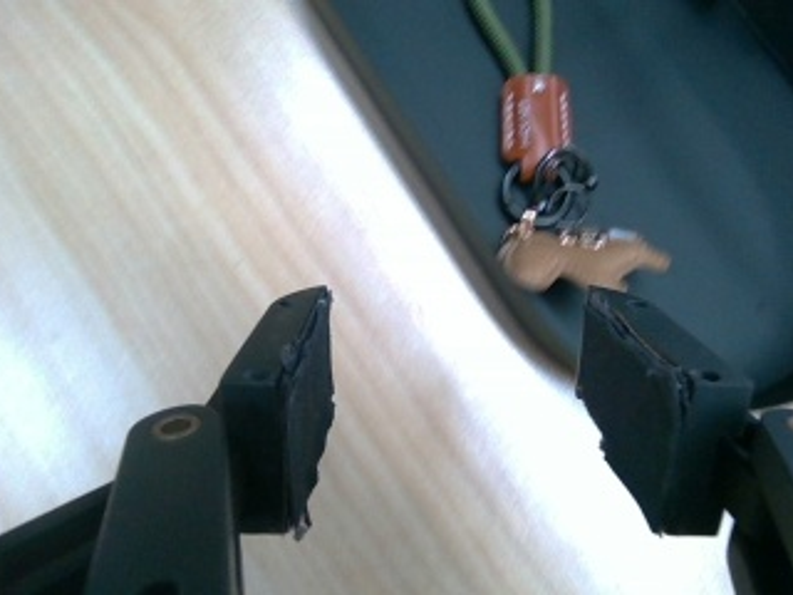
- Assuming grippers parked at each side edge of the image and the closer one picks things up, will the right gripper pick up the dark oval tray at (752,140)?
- Yes
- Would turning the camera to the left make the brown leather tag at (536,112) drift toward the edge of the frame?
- Yes
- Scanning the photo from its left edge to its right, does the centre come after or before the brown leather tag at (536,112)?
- Before
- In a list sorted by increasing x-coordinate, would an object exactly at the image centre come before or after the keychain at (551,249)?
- Before
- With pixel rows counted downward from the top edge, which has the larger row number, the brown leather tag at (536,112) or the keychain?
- The keychain
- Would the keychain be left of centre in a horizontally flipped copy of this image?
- Yes
